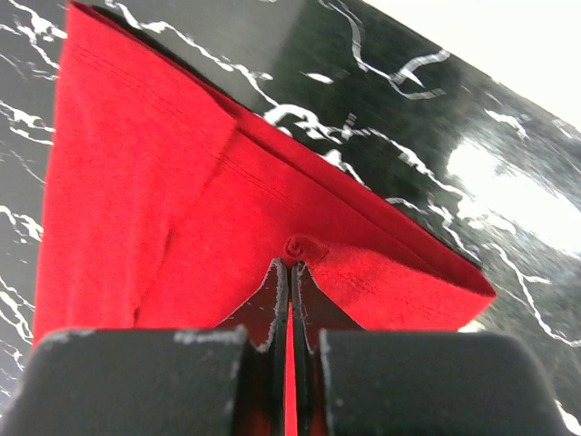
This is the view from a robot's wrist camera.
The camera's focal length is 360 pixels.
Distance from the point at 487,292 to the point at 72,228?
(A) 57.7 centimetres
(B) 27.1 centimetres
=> B
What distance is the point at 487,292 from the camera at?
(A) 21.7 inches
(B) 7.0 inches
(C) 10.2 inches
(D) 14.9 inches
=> B
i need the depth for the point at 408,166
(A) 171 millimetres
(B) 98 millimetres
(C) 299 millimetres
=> A
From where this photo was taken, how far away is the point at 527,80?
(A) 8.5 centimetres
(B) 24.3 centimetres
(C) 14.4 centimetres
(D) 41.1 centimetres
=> C
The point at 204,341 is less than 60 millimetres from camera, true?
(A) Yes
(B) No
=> A
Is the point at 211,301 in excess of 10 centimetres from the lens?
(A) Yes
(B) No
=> A
